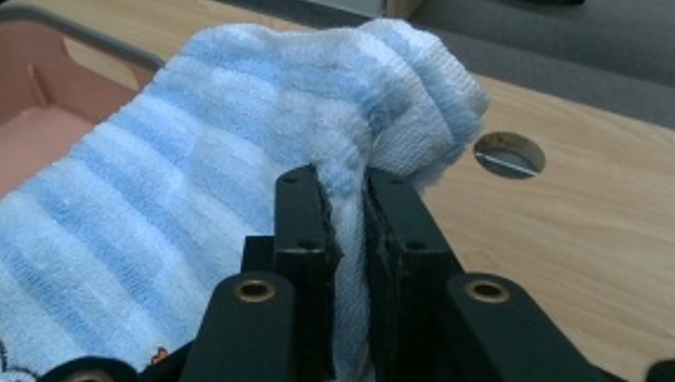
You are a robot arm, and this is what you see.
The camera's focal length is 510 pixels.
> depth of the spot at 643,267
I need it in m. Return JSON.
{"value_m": 0.314}
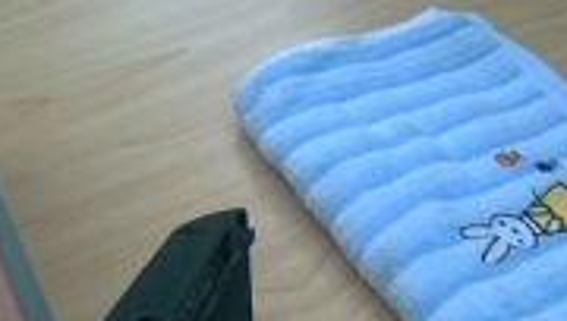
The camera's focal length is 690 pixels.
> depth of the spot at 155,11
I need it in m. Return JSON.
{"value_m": 0.393}
